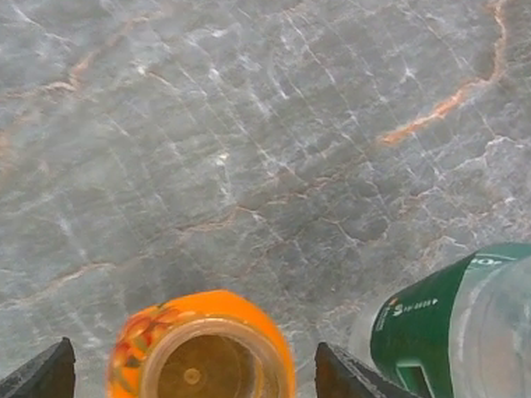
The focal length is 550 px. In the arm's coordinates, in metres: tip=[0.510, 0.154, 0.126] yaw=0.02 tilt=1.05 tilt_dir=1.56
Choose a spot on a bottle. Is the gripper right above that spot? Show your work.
Bottle: at (527, 340)
Spot straight below the gripper: (184, 369)
Gap right in the image ≈ 0.073 m
Gap up in the image ≈ 0.003 m
Image right, in the arm's axes = (cos(yaw), sin(yaw)) = (cos(0.02), sin(0.02)) = (1.000, 0.020)
Image up, in the arm's axes = (-sin(yaw), cos(yaw)) = (-0.020, 1.000)
Move = gap right × image right + gap up × image up = 0.073 × (1.000, 0.020) + 0.003 × (-0.020, 1.000) = (0.073, 0.004) m
Target = tip + move = (0.510, 0.154) + (0.073, 0.004) = (0.583, 0.158) m
Length of the move = √(0.073² + 0.004²) = 0.073 m
Lined up (within 0.02 m)? 0.073 ≥ 0.02, so no
